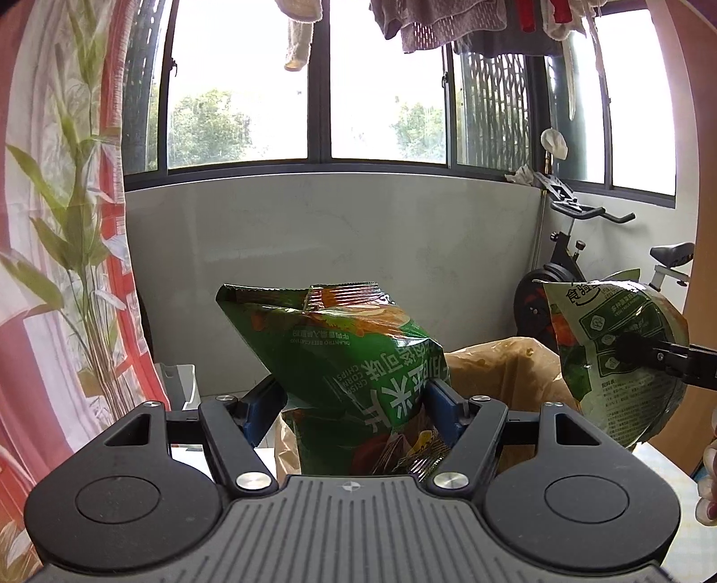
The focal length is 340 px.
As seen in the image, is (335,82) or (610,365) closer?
(610,365)

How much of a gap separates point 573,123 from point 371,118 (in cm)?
132.1

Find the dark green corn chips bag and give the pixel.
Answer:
[341,359]

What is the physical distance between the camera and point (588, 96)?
1351 millimetres

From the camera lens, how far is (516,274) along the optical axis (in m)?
1.875

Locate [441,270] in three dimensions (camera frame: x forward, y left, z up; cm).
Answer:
(169.4, -46.5, 17.4)

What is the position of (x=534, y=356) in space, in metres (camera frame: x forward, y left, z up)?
(0.354, -0.217, -0.062)

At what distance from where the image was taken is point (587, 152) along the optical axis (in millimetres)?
1507

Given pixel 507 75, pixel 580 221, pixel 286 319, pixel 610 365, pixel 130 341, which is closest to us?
pixel 286 319

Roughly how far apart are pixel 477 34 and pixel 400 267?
1196mm

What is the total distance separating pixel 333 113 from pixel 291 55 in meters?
0.494

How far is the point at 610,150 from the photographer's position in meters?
1.337

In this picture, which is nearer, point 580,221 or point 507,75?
point 580,221

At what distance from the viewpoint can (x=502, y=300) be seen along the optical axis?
6.236 ft

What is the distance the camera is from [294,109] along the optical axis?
135.6cm

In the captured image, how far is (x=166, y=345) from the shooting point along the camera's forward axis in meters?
1.352

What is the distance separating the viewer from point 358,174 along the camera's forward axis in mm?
1403

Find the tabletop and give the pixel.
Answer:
(672, 467)

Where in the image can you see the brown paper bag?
[507,372]

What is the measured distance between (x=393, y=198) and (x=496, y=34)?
94.2 centimetres
